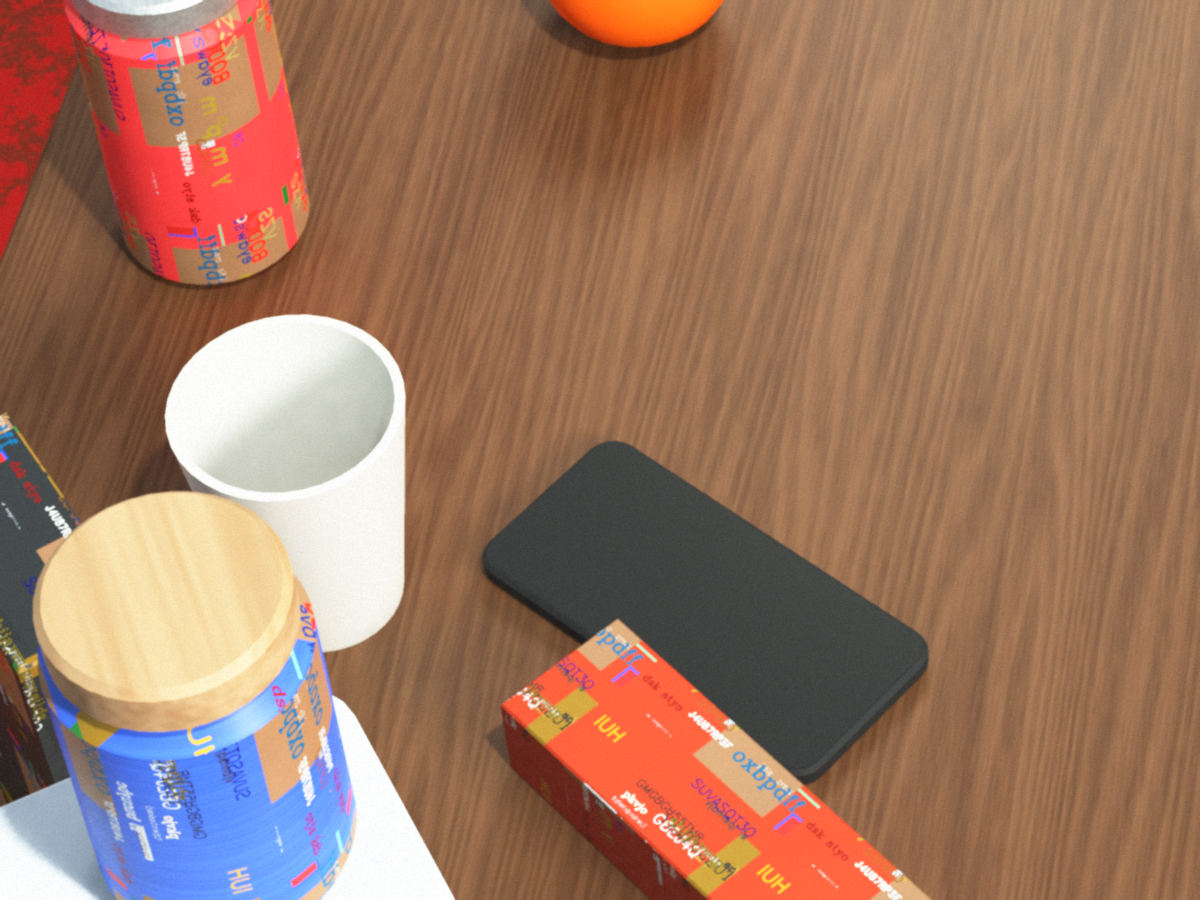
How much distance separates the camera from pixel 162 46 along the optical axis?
1.274 metres

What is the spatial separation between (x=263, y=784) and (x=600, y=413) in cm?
49.3

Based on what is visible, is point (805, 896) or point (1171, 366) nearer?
point (805, 896)

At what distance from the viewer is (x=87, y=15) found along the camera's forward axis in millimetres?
1276

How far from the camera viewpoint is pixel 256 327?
1.229 meters

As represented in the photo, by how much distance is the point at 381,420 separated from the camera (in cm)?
123.9

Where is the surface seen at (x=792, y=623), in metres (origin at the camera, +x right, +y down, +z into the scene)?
(0.062, 0.056, 1.247)

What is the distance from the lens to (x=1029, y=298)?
1337 mm

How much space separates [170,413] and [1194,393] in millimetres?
349

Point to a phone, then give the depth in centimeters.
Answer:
[709, 604], 125.4 centimeters

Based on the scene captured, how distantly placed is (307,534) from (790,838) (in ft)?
0.584

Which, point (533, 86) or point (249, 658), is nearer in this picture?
point (249, 658)

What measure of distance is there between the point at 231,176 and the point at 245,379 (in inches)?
4.35

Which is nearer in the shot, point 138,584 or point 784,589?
point 138,584

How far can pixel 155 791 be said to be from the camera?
831 millimetres

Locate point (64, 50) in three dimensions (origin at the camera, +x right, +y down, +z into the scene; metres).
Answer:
(-0.322, -0.241, 2.327)

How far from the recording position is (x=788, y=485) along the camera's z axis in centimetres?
129.3

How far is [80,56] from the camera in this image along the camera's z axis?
129.8 cm

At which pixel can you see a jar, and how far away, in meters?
(194, 704), 0.812 meters
